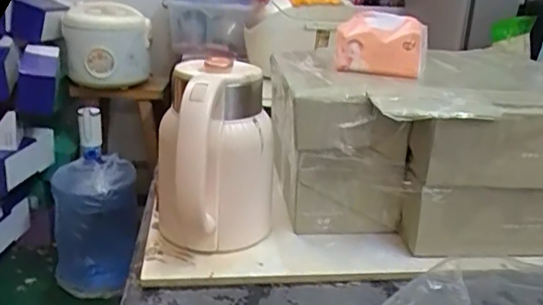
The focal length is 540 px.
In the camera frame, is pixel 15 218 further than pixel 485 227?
Yes

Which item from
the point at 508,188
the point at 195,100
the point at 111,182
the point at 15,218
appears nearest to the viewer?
the point at 195,100

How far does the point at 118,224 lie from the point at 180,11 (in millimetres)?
955

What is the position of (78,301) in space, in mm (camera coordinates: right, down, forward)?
(-631, 488, 1753)

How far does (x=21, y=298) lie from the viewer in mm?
1781

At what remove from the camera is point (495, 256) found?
0.663 metres

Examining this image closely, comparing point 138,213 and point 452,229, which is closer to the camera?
point 452,229

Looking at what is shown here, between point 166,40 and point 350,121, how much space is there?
155.9 cm

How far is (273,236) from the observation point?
0.729m

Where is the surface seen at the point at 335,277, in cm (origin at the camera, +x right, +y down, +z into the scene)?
(7.6, 14.8, 63.7)

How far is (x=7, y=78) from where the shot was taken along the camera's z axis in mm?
1624

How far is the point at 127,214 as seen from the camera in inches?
67.04

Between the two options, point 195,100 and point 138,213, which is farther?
point 138,213

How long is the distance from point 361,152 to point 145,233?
12.30 inches

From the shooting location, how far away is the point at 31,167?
5.989 feet

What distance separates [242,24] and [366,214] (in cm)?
153.0

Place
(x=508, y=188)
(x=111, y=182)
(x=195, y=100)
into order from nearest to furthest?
1. (x=195, y=100)
2. (x=508, y=188)
3. (x=111, y=182)

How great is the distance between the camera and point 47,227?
1.995 meters

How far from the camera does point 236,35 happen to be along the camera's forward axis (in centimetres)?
213.7

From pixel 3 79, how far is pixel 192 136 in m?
1.280

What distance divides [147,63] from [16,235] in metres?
0.812

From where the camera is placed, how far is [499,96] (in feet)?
2.226

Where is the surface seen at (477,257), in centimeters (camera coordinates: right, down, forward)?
(25.6, 13.0, 66.7)
